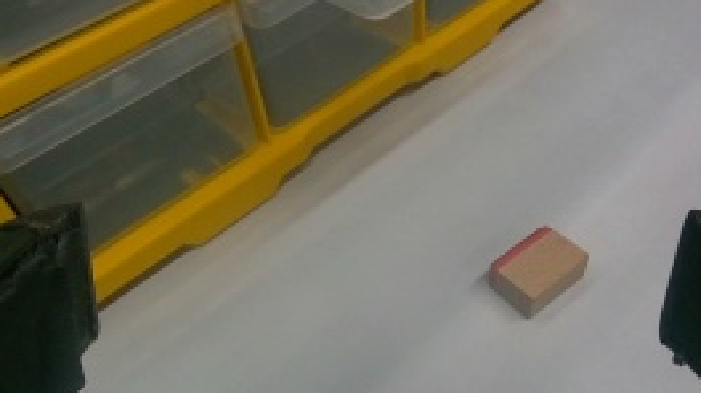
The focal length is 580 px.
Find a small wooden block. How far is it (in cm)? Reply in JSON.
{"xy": [540, 266], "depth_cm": 24.4}
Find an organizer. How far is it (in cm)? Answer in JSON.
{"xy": [73, 59], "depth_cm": 21.2}
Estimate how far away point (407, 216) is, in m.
0.294
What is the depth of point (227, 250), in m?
0.294
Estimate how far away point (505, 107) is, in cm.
34.0
